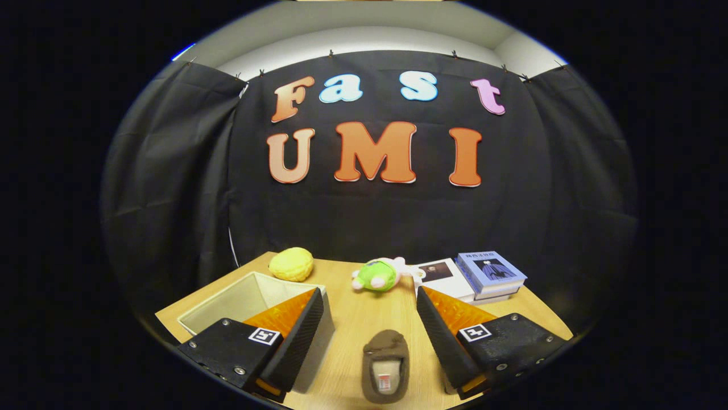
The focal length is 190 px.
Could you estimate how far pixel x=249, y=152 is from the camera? Approximately 34.8 in.
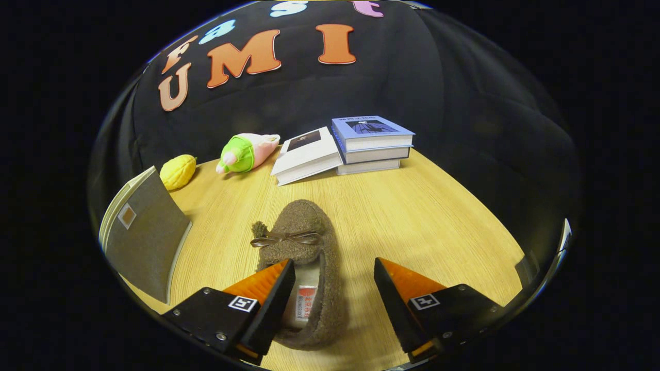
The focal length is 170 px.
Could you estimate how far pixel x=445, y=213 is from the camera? Approximately 10.1 in.
